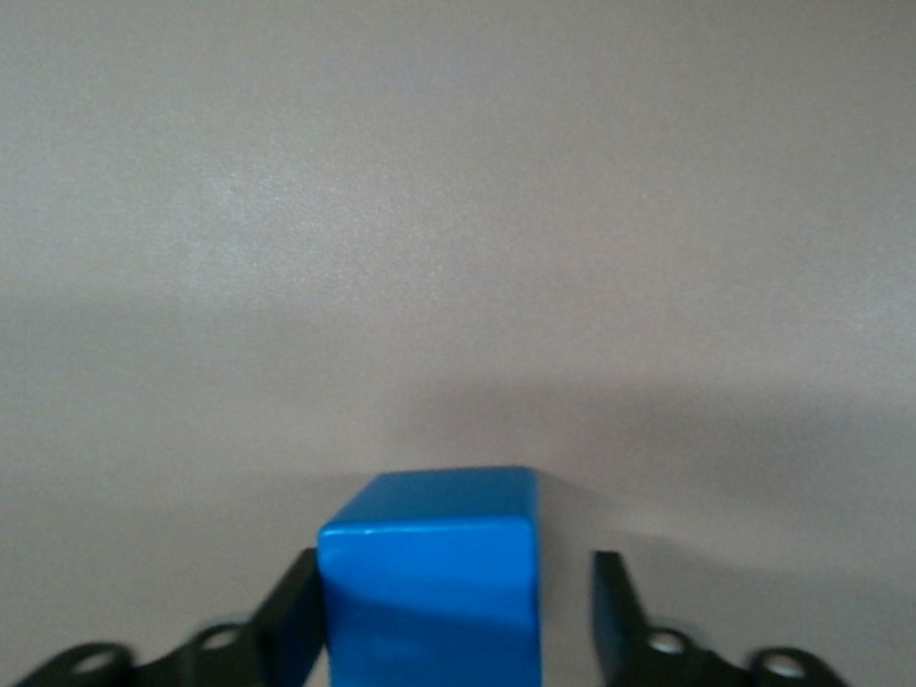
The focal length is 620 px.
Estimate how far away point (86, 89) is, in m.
0.182
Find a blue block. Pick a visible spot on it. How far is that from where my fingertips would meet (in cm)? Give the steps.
Where the fingertips would meet: pixel (467, 580), depth ≈ 16.4 cm
Blue block: pixel (433, 600), depth ≈ 13.5 cm
Ahead = object depth - fingertip depth = 13.5 - 16.4 = -2.9 cm
Right of the fingertips ≈ -0.6 cm
Down from the fingertips ≈ -0.6 cm
Total distance = sqrt(ahead^2 + right^2 + down^2) = sqrt((-2.9)^2 + (-0.6)^2 + (-0.6)^2) = 3.0 cm
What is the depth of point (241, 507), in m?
0.187
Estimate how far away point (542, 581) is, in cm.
18.4
